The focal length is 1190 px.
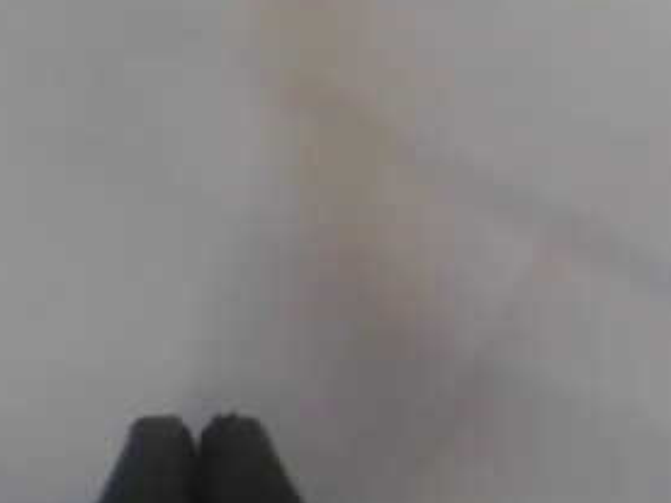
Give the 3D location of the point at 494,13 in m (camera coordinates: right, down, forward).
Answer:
(0.020, -0.031, 0.157)

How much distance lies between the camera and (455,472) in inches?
5.62

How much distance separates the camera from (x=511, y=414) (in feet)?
0.478

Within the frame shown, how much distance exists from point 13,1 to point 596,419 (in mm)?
86

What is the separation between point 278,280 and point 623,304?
0.139ft

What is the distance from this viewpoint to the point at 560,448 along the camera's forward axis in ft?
0.479

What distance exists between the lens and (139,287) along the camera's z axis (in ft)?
0.455

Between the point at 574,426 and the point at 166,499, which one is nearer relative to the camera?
the point at 166,499

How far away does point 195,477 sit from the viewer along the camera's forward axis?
0.102 meters

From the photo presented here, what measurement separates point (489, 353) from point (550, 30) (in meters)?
0.043

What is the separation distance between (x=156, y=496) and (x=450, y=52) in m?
0.078

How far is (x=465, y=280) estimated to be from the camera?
14.8cm

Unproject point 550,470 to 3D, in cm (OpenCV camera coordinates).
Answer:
(2.4, 2.5, 14.5)

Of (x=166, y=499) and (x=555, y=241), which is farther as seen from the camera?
(x=555, y=241)

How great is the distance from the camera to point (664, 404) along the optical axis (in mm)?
150

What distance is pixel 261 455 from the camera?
0.351 feet

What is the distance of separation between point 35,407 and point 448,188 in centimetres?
5.7

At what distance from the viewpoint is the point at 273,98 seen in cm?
14.7

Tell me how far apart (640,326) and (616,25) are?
0.039 meters

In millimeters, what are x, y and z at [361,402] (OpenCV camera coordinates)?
(3, 17, 142)
